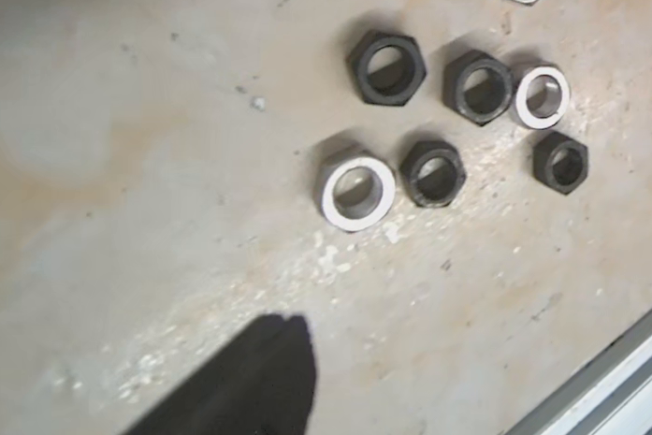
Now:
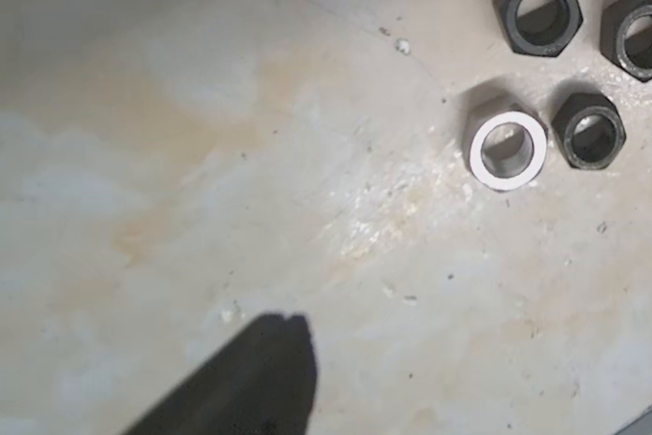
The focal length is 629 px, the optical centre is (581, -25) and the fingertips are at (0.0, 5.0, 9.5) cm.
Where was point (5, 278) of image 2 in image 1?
out of view
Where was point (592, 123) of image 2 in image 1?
[436, 166]
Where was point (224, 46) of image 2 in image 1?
[76, 107]
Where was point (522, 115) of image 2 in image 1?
[372, 160]
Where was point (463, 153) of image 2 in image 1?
[315, 200]
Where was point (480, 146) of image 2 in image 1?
[331, 191]
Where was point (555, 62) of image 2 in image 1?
[402, 111]
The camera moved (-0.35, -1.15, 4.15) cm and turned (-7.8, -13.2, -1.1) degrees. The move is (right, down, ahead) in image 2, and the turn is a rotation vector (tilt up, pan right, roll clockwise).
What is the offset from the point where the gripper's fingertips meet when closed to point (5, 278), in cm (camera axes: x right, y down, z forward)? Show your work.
Match in image 1: out of view, so can't triangulate
Depth by eye ≈ 16.3 cm
Right of the camera ≈ -15.0 cm
Down from the camera ≈ 7.3 cm
From the fingertips = (right, down, depth) − fingertips = (-15.0, 7.3, 16.3) − (0.0, 5.0, 9.5) = (-15.0, 2.3, 6.8) cm
Between the fingers? no
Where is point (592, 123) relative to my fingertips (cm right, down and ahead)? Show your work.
Match in image 1: (436, 166)
Lens distortion: small
Without the rotation = (436, 166) rotated by (7.8, 13.2, 1.1) degrees = (583, 70)
Shift in y = 70 − 123 = -53 px
Pixels from centre = 70 − (-25) = 95 px
Depth = (focal length × move down − pixels from centre × move ahead) ÷ shift = (629 × (-1.15) − 95 × 4.15) ÷ (-53) = (-723.35 − 394.25) ÷ (-53) = -1117.6 ÷ (-53) = 21.1 cm
Right of the camera ≈ 0.4 cm
Down from the camera ≈ 4.6 cm
From the fingertips = (right, down, depth) − fingertips = (0.4, 4.6, 21.1) − (0.0, 5.0, 9.5) = (0.4, -0.4, 11.6) cm
Between the fingers? no
